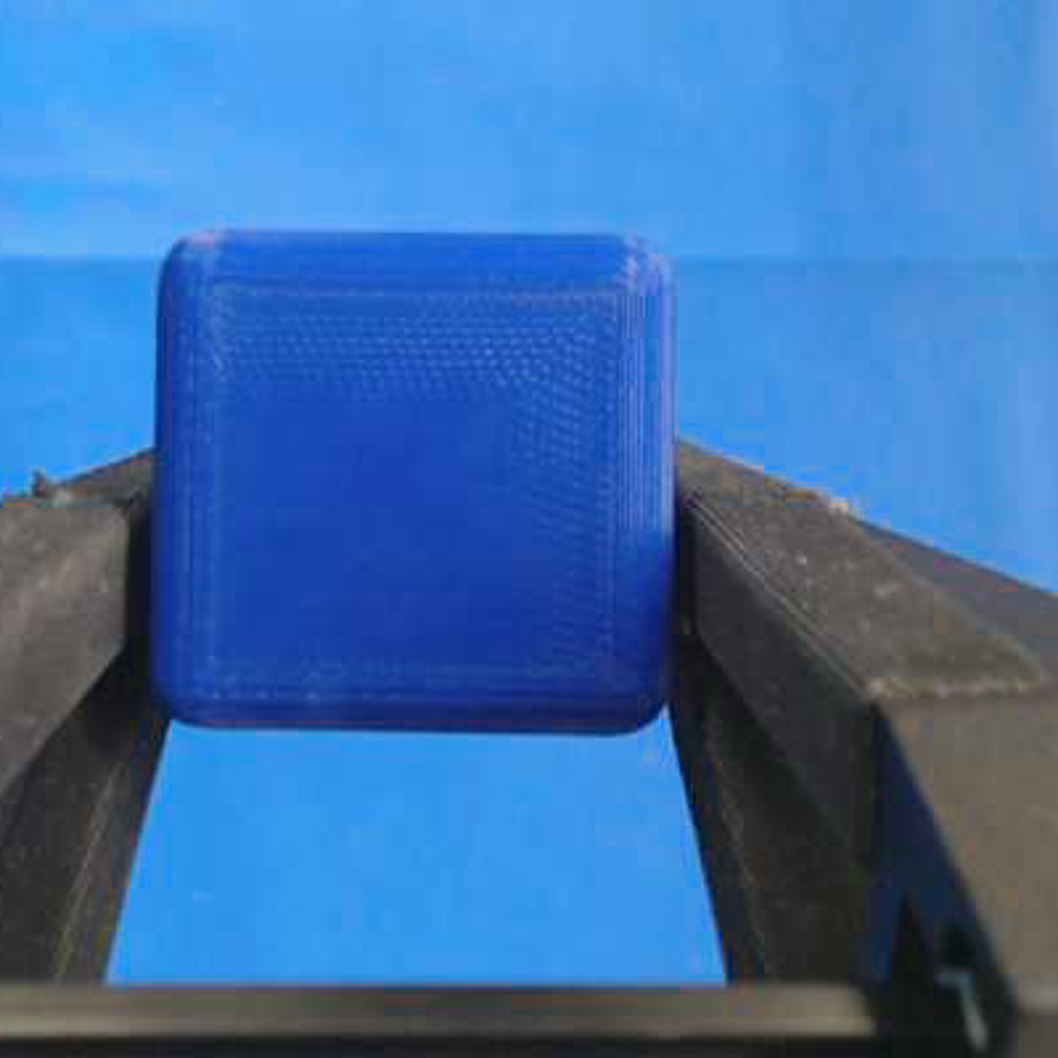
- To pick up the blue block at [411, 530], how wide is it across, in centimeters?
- Maybe 4.2cm.
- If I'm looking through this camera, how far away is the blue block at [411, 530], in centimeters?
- About 13.5cm from the camera.
